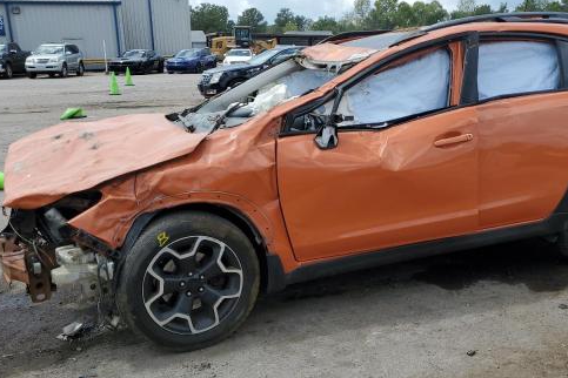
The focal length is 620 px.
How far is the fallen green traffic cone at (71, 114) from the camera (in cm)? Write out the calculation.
Opposite edges: (59, 117), (86, 114)
Real size ≈ 25.6 cm
Apparent size = sqrt((86 - 59)^2 + (117 - 114)^2) = 27 px
Depth = focal length * real size / apparent size = 620 * 25.6 / 27 = 587.9 cm
